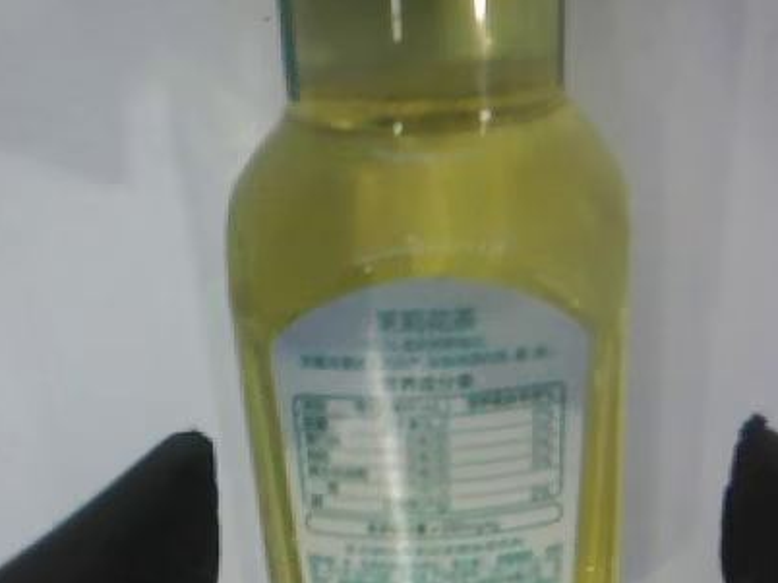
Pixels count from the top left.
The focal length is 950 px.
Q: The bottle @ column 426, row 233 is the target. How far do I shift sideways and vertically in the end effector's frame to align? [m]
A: 0.006 metres to the left, 0.031 metres up
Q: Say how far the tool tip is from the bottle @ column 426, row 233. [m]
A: 0.034 metres
